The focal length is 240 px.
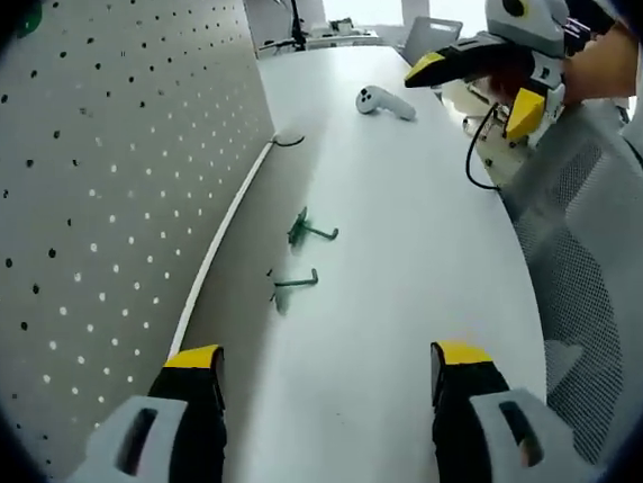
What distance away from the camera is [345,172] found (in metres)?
0.31

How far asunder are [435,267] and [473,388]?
166 mm

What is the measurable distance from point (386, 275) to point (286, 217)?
13.2 cm

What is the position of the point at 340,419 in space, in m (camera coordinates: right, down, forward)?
(0.013, 0.133, 0.142)

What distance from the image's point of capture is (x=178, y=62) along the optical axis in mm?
148

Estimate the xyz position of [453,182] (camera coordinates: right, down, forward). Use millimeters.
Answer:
(177, -78, 277)

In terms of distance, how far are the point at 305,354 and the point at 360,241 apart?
0.401ft

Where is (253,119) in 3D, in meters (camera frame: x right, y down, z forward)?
(-0.105, -0.185, 0.321)

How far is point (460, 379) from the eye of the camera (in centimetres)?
6.3

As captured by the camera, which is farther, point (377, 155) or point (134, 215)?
point (377, 155)

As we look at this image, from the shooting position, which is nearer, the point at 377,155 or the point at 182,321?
the point at 182,321

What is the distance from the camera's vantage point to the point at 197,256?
0.746 feet

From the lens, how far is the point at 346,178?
0.30 m

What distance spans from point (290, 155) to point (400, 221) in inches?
8.20

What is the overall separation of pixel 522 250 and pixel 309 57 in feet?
4.51

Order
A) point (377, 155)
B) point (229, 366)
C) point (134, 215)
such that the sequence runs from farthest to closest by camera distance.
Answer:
point (377, 155) > point (229, 366) > point (134, 215)

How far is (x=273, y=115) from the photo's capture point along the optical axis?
1.603 ft

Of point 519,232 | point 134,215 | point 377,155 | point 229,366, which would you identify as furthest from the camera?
point 377,155

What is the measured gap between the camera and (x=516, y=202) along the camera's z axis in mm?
236

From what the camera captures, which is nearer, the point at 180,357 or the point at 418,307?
the point at 180,357

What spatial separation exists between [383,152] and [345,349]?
0.922ft

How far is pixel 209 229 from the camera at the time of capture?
0.809 feet

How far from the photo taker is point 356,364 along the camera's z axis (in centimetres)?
16.8
